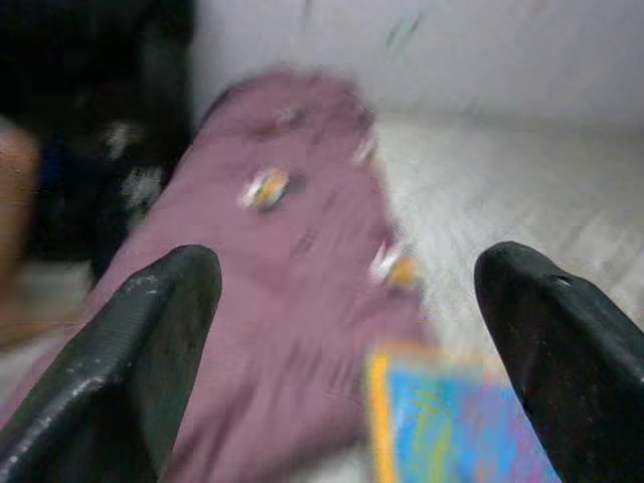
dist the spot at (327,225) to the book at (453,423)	38.9 centimeters
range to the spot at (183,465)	28.6 centimeters
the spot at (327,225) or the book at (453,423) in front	the book at (453,423)
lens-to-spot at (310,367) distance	38.2 centimeters
